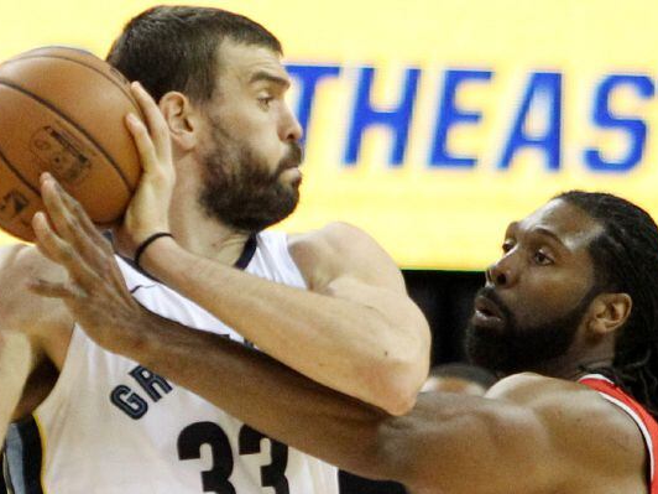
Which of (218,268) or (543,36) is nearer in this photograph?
(218,268)

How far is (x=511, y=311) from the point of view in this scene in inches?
305

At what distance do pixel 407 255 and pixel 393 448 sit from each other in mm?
5306

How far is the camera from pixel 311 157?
1258 cm

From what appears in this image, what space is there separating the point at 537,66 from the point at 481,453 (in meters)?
5.65

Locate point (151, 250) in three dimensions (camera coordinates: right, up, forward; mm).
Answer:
(-329, -7, 6129)

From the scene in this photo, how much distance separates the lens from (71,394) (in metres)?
6.40

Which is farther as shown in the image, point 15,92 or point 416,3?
point 416,3

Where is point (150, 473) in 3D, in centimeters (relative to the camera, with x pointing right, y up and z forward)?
(-34, -43, 632)

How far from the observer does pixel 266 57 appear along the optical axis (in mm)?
6886

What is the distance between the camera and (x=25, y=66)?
6168mm

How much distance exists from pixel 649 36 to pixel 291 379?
20.5 ft

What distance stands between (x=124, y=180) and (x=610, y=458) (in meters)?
1.67

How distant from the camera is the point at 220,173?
6783 mm

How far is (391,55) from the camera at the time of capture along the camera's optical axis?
1264cm

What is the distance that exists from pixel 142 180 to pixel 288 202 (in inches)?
24.1

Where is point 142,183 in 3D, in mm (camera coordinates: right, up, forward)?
(-347, 118, 6171)

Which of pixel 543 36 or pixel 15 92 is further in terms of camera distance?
pixel 543 36

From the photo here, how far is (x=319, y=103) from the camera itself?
41.3 feet

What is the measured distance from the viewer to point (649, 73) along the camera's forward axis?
12809 mm

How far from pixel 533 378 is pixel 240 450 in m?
1.21

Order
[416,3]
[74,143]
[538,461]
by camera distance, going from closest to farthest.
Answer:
[74,143], [538,461], [416,3]

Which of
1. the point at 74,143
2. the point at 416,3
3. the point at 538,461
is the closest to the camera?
the point at 74,143
